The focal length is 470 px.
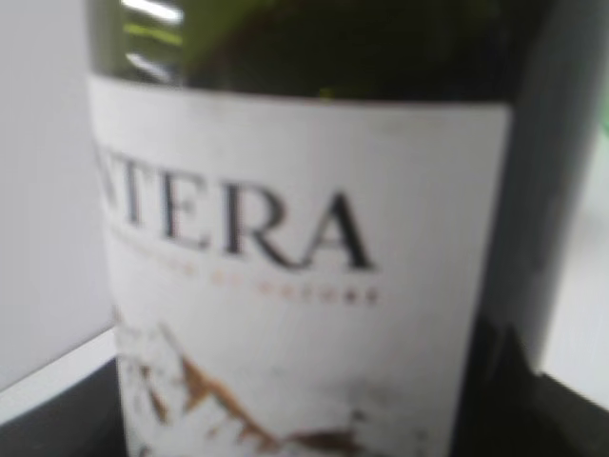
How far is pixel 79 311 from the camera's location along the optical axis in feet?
1.283

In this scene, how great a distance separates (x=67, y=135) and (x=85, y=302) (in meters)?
0.144

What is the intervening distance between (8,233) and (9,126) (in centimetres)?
8.2

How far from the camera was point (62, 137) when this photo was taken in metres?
0.331

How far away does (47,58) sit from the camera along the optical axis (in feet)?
0.996

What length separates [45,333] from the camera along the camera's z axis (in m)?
0.380

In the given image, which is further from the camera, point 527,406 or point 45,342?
point 45,342

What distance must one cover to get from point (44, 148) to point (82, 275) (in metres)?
0.114

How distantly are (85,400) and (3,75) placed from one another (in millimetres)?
300

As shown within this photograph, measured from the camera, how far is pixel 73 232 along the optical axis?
0.371 m

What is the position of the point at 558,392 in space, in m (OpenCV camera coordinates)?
(0.042, 0.030, 0.080)

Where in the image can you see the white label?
[296, 276]

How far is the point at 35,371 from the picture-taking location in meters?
0.363

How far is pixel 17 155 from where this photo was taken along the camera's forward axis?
32.6cm

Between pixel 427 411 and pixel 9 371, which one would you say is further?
pixel 9 371

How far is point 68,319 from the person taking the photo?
1.271 feet

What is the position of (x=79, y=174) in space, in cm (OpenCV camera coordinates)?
(-17.0, -3.0, 35.1)

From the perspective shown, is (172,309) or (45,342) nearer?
(172,309)
